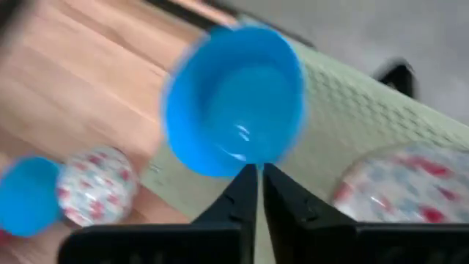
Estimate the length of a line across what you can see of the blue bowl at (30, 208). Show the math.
Real span ≈ 12.1 cm
Opposite edges: (30, 157), (30, 235)
Span in the image = 235 − 157 = 78 px
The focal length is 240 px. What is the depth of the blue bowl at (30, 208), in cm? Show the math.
Distance from the camera = focal length × real span / span in the image = 240 × 12.1 / 78 = 37.2 cm
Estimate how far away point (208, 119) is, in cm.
20.6
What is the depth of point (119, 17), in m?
0.468
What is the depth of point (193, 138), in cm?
19.8
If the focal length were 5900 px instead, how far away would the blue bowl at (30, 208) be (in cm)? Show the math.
Distance from the camera = focal length × real span / span in the image = 5900 × 12.1 / 78 = 915.3 cm
